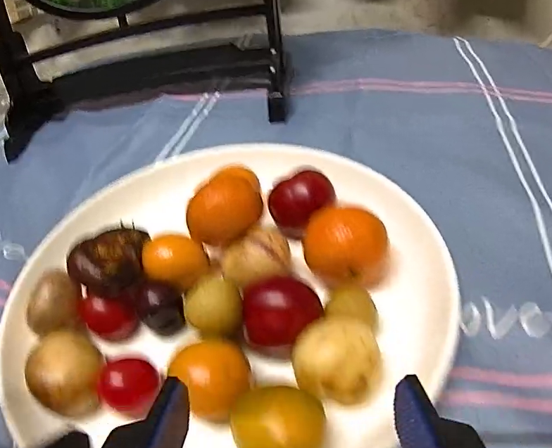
What is the distance between the camera and the white plate at (413, 267)? Measure in cm. Around 22 cm.
Tell me how far into the scene point (41, 202) sits, measured from the camera. Measure in cm. Its depth is about 36 cm.
Could you tell me how far apart the white plate at (413, 267) and point (74, 366) really are? Measure in cm. About 18 cm apart.
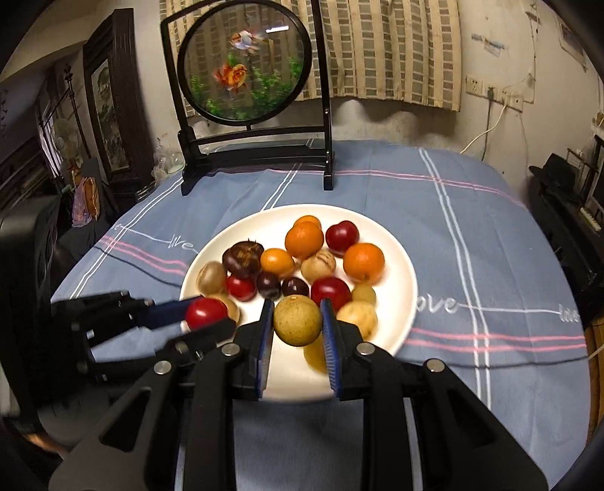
What is the distance between the camera and the blue tablecloth at (471, 241)? Measure in cm. Around 27 cm.
Tell me how far into the scene point (127, 106) sits, measured from the camera. Measure in cm. Its depth is about 99 cm.
Could you tell me how far apart the yellow-brown fruit at (298, 320) and point (373, 266) really are? Measure in cm. About 14 cm apart.
